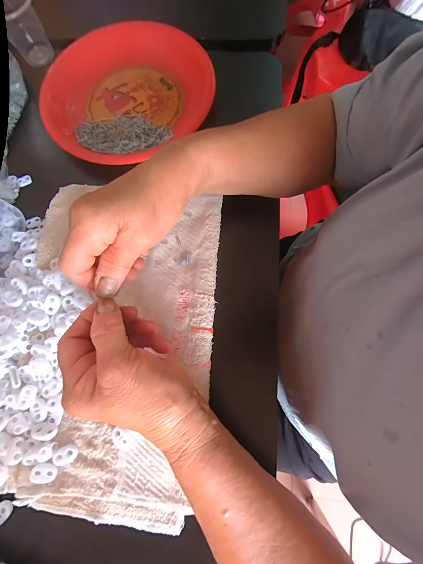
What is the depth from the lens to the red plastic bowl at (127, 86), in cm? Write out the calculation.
Edge pixels: (39, 92), (215, 92)
Actual size across the view ≈ 23.9 cm
Apparent size = 215 - 39 = 176 px
Focal length ≈ 250 px
Distance = focal length * actual size / apparent size = 250 * 23.9 / 176 = 33.9 cm
